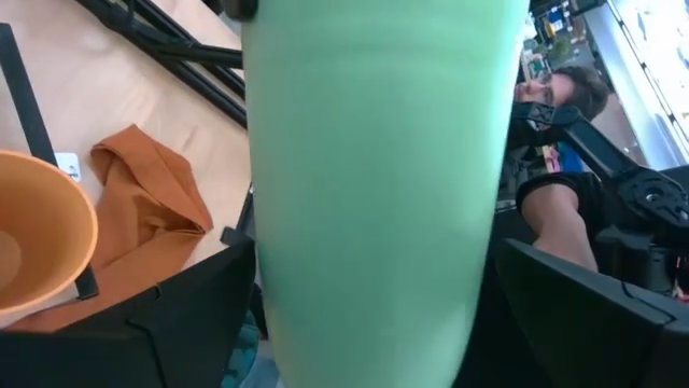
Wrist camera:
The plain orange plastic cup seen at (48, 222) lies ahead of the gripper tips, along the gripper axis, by 8.7 centimetres.
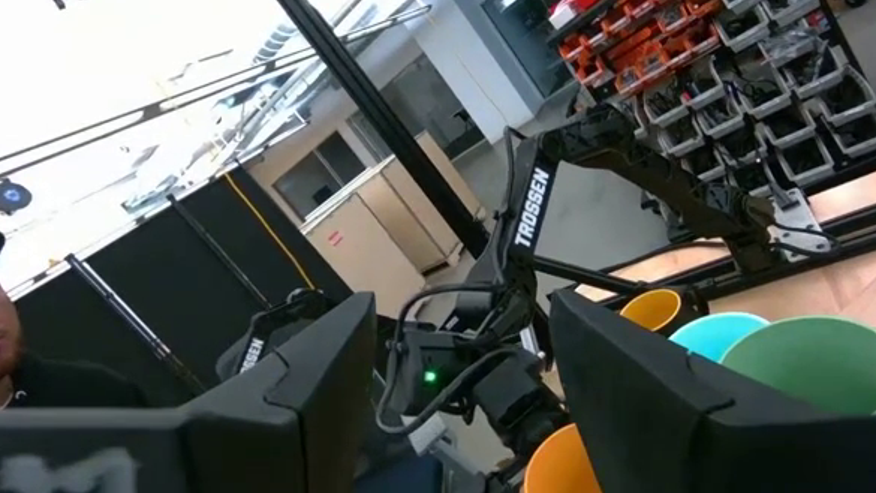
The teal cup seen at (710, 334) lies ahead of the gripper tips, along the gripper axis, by 23.1 centimetres.
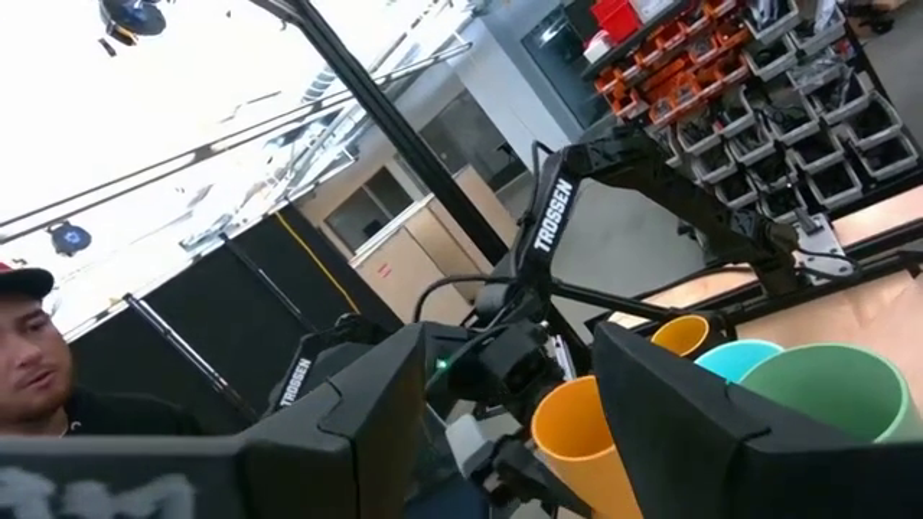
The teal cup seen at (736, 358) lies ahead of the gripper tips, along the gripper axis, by 23.1 centimetres.
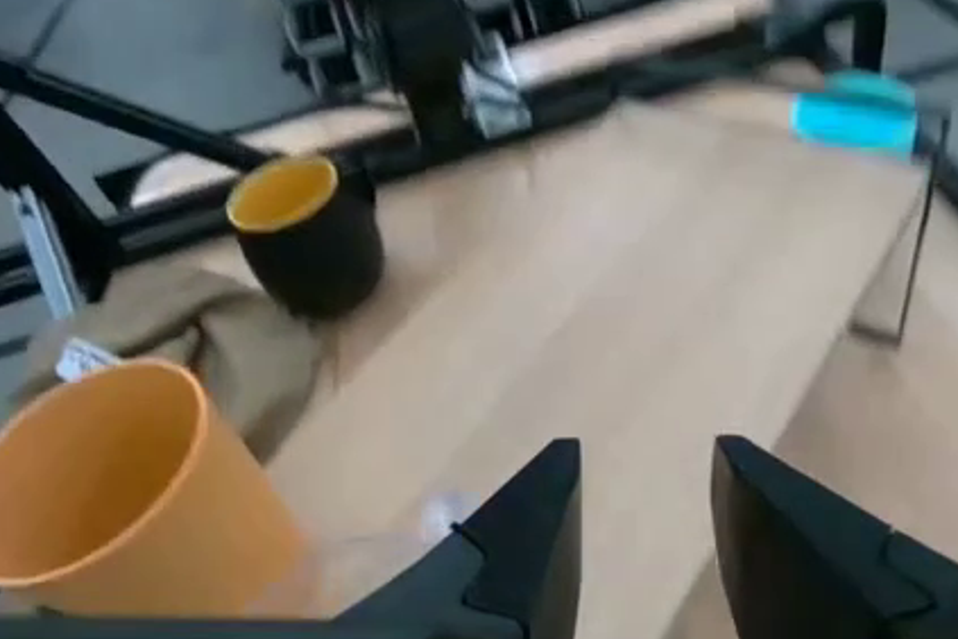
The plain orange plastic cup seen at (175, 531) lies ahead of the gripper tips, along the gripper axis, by 8.4 centimetres.
